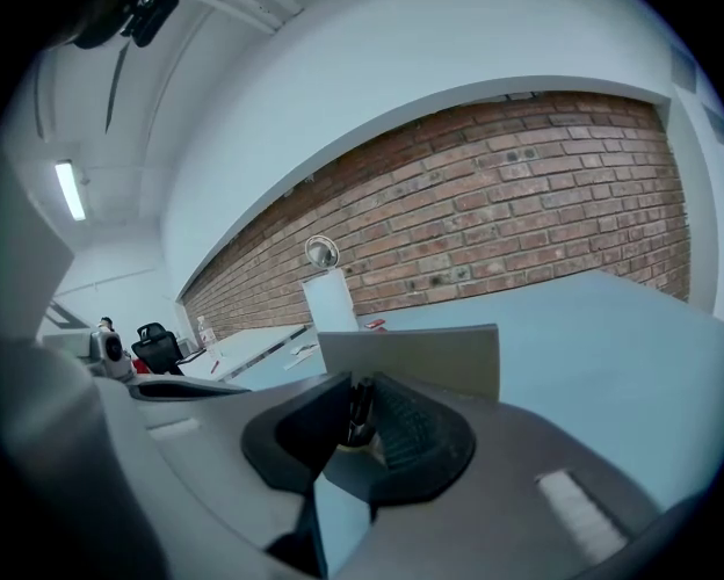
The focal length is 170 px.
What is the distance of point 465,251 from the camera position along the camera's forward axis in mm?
521

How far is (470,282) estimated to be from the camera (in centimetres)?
53.6

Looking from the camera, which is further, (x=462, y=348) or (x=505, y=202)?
(x=505, y=202)

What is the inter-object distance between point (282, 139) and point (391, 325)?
0.847 metres

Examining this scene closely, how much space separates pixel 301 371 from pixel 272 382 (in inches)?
3.18

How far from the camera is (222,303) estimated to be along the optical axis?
137.0cm

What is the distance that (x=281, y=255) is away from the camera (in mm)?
874

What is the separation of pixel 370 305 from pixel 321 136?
2.205ft

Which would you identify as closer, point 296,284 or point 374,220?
point 374,220

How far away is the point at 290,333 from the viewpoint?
83.1 centimetres

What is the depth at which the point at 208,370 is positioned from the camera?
548 millimetres

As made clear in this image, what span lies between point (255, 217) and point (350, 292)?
0.744 metres

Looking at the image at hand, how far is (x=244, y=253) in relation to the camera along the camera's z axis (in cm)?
102.5

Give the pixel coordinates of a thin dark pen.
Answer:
(359, 415)

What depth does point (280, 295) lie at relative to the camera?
0.950 meters

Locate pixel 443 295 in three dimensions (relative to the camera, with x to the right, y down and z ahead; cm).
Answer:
(28.9, 1.8, 58.6)

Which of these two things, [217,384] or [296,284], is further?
[296,284]

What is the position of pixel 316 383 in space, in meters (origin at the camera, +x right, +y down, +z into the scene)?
(-0.024, 0.050, 0.085)
